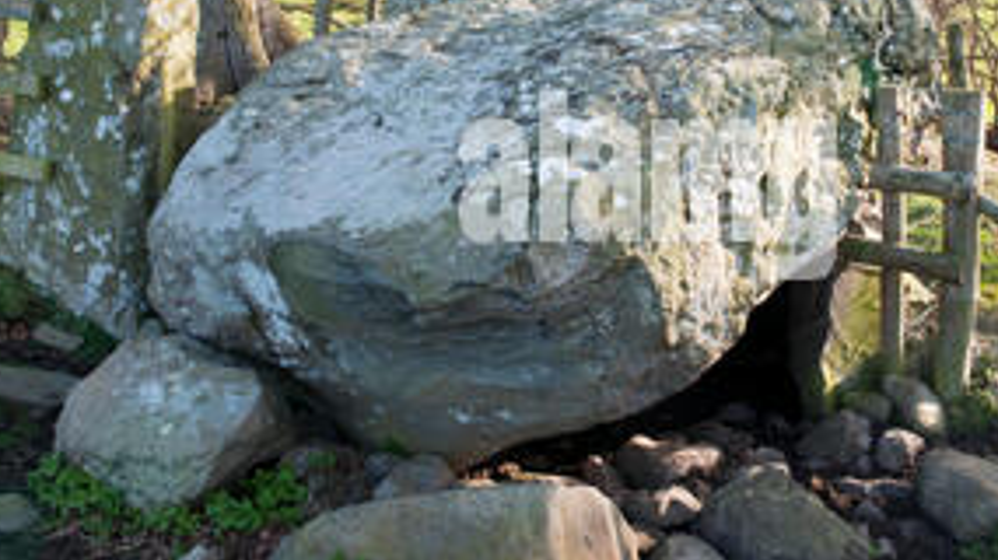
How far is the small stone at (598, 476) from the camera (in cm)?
531.4
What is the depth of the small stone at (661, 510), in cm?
509.4
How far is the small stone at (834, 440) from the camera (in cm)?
580.5
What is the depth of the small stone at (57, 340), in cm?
598.8
